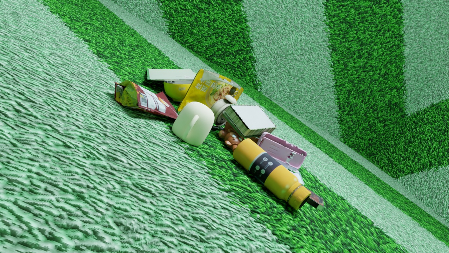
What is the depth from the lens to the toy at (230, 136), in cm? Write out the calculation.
Edge pixels: (220, 130), (236, 147)
Physical span across the view ≈ 7.5 cm
Apparent span = √((236 - 220)² + (147 - 130)²) = 23 px
Focal length ≈ 320 px
Depth = focal length · physical span / apparent span = 320 · 7.5 / 23 = 104.3 cm
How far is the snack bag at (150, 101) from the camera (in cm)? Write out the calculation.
Edge pixels: (114, 96), (177, 113)
Physical span across the view ≈ 18.1 cm
Apparent span = √((177 - 114)² + (113 - 96)²) = 65 px
Depth = focal length · physical span / apparent span = 320 · 18.1 / 65 = 89.1 cm
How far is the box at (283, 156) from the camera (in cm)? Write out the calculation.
Edge pixels: (257, 142), (304, 184)
Physical span across the view ≈ 21.4 cm
Apparent span = √((304 - 257)² + (184 - 142)²) = 63 px
Depth = focal length · physical span / apparent span = 320 · 21.4 / 63 = 108.7 cm
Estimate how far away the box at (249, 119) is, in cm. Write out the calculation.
Edge pixels: (222, 113), (276, 127)
Physical span across the view ≈ 18.6 cm
Apparent span = √((276 - 222)² + (127 - 113)²) = 56 px
Depth = focal length · physical span / apparent span = 320 · 18.6 / 56 = 106.3 cm
